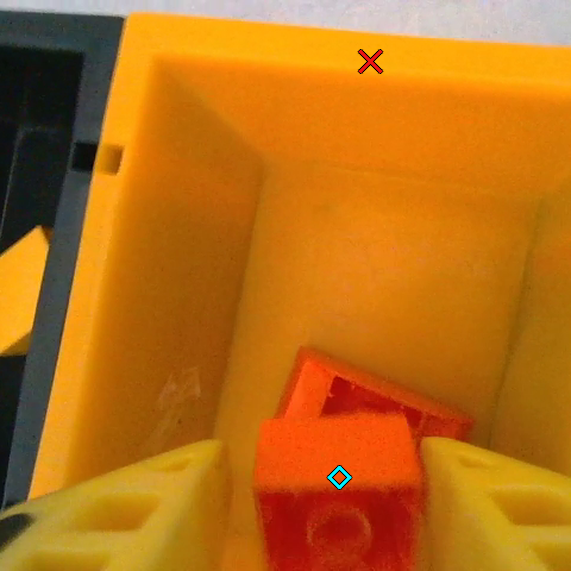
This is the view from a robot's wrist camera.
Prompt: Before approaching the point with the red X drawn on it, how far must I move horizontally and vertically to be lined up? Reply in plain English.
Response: Move 1.0 cm to the right and 7.2 cm up to align with the point with the red X drawn on it.

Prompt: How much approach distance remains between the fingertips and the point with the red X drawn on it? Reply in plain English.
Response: Something like 3.9 cm.

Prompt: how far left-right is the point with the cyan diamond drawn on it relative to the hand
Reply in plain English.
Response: 0.3 cm to the right to line up with the point with the cyan diamond drawn on it.

